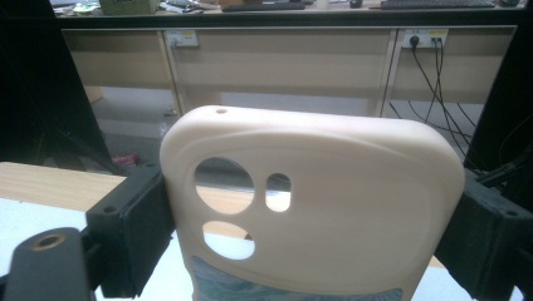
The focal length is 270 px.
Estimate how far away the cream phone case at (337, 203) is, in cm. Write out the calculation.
Physical size ≈ 8.0 cm
Edge pixels: (171, 203), (456, 203)
Size in pixels = 456 - 171 = 285 px
Distance = focal length * physical size / size in pixels = 270 * 8.0 / 285 = 7.6 cm
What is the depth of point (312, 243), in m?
0.080
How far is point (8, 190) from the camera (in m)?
0.436
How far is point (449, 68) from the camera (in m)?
1.256
